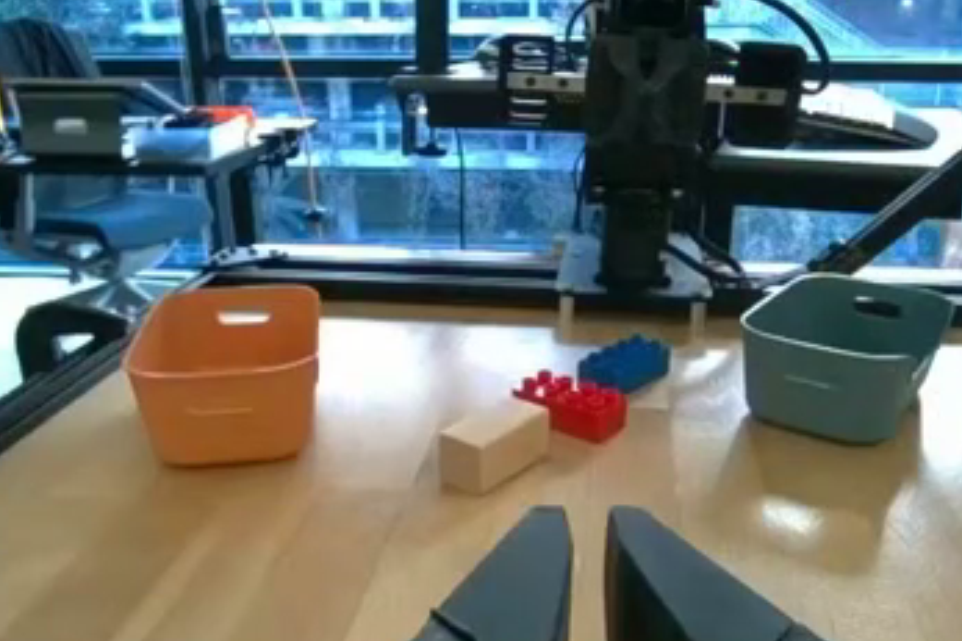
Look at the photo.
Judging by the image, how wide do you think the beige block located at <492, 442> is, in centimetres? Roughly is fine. 4 centimetres
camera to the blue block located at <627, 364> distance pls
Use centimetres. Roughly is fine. 61 centimetres
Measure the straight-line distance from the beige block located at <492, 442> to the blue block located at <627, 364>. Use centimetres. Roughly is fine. 17 centimetres
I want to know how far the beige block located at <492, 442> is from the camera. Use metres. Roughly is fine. 0.48 metres
